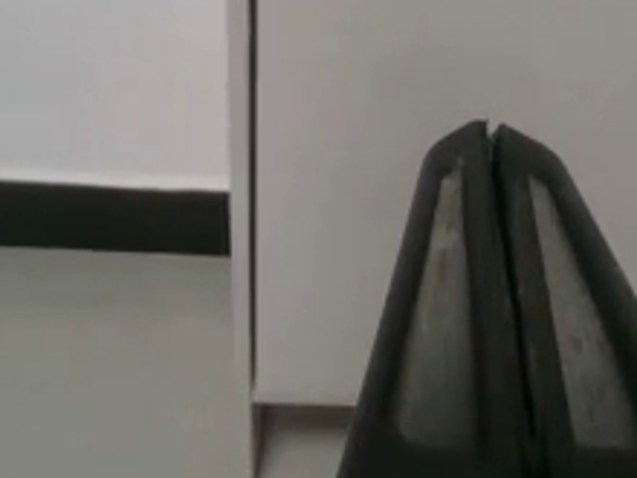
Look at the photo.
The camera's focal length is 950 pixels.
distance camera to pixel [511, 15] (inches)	18.1
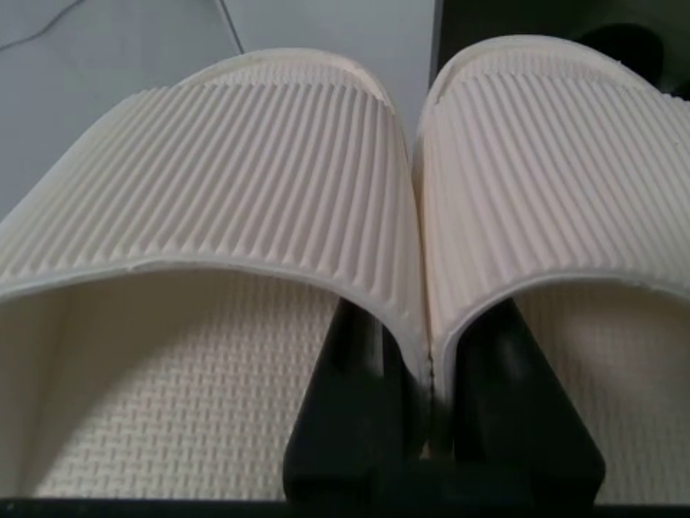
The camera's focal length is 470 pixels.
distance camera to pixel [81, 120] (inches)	42.9
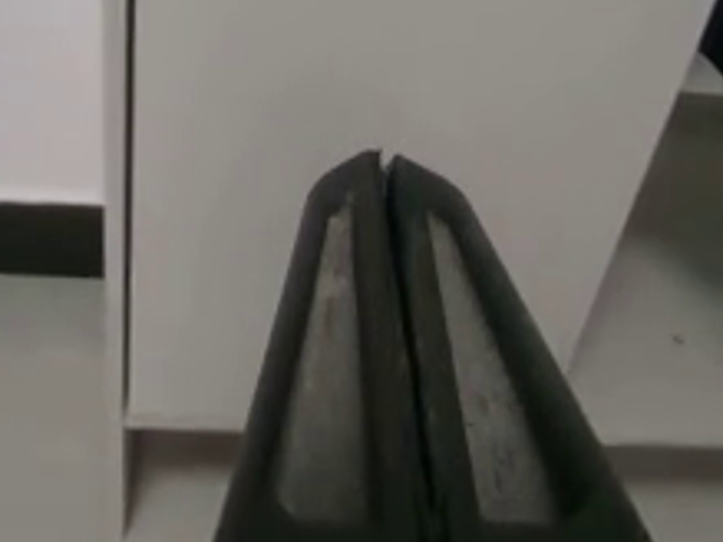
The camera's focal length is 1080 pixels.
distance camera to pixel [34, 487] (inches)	32.9
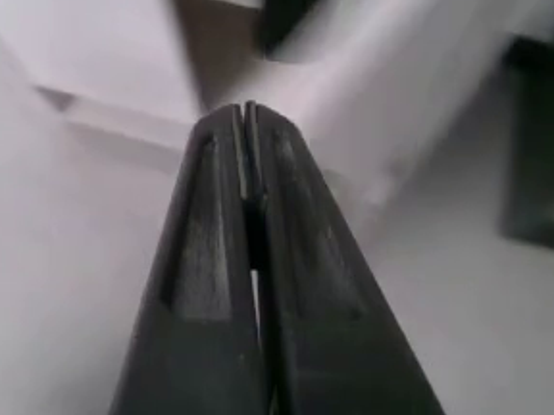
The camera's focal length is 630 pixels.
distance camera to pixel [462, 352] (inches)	41.1
